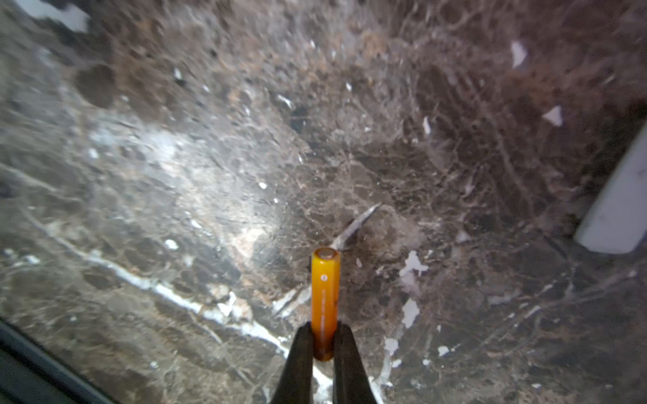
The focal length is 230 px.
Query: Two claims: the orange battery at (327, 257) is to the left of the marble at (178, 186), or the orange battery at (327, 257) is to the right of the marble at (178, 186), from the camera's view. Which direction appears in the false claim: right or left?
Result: left
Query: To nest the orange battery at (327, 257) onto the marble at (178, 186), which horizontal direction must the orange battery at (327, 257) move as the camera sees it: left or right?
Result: left
